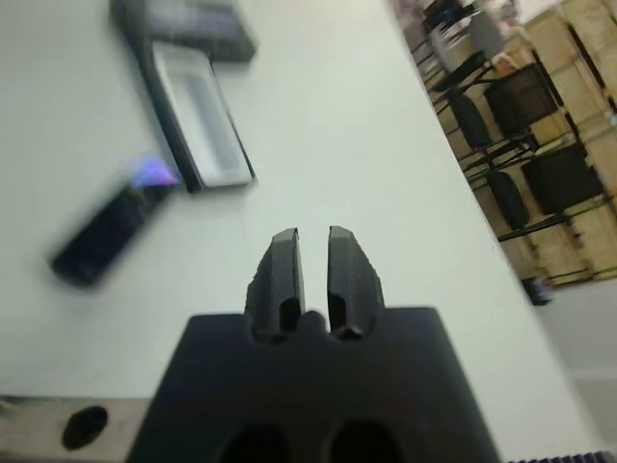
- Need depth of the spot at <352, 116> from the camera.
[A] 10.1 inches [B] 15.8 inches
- B
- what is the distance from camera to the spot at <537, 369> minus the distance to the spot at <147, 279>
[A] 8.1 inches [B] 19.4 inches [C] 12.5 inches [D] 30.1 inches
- C
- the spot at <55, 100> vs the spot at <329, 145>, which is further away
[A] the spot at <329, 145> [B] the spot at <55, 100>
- A
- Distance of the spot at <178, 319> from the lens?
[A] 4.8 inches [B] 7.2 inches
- B
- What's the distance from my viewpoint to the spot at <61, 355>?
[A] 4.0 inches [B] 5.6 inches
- B
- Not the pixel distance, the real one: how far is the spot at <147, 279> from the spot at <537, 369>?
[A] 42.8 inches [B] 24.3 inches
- B
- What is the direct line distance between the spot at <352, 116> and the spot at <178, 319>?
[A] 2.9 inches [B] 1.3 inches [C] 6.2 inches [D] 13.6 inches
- D
